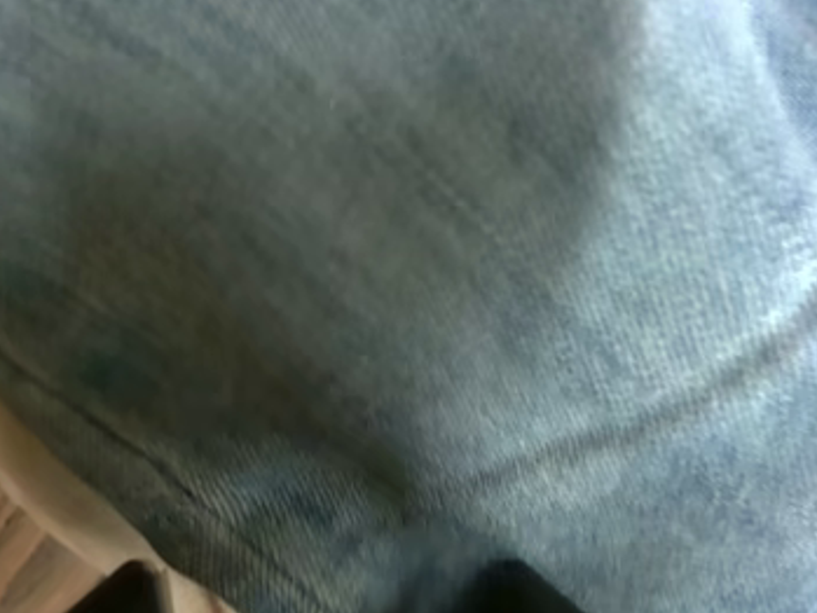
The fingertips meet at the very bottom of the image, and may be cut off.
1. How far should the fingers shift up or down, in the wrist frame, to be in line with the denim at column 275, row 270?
up 4.3cm
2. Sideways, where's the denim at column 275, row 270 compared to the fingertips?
left 0.5cm
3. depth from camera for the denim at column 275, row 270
roughly 8.0cm
